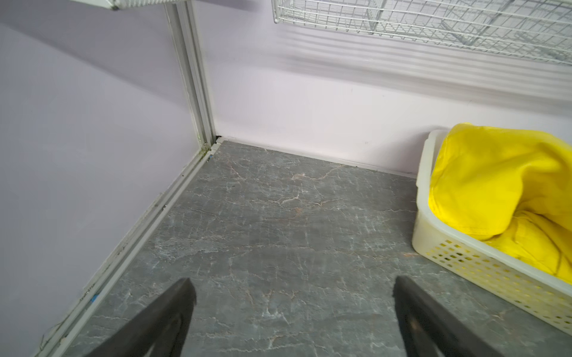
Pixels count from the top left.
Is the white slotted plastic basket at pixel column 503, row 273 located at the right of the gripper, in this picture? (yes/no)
yes
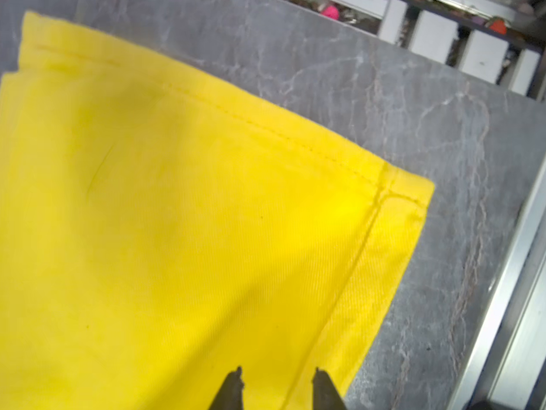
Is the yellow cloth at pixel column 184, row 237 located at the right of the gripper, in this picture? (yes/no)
no
